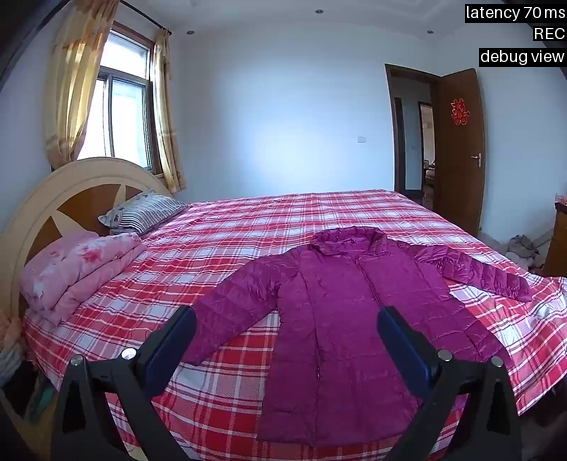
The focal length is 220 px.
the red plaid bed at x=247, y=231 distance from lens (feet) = 3.0
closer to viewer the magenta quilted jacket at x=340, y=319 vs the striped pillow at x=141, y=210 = magenta quilted jacket
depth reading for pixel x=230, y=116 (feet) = 6.9
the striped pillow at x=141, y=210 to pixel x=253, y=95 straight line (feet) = 5.9
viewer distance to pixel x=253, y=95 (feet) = 6.6
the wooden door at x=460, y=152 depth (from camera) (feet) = 5.8
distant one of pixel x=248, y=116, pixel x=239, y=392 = pixel x=248, y=116
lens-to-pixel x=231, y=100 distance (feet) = 6.6
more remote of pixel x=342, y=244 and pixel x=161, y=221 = pixel x=161, y=221
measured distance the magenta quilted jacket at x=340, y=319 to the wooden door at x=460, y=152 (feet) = 8.8
